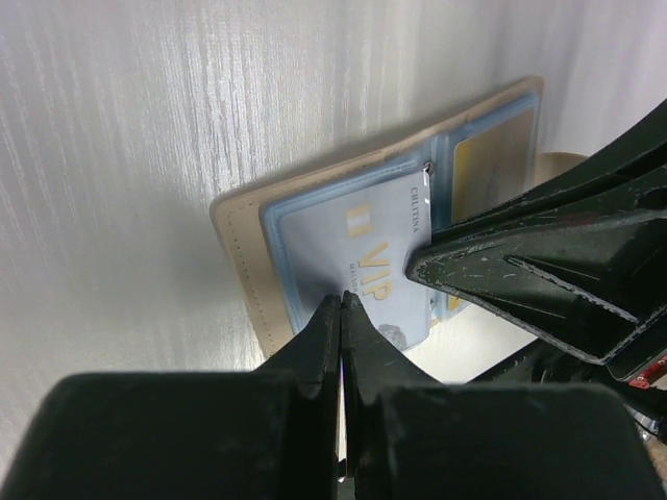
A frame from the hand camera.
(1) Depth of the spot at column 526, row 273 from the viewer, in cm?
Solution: 14.9
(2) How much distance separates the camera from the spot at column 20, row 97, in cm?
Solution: 8.6
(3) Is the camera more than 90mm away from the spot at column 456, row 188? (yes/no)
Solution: Yes
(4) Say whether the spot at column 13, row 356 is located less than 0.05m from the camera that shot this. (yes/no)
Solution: No
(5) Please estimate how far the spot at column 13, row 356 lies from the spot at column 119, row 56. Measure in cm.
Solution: 8.0
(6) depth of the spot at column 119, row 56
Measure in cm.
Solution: 9.3
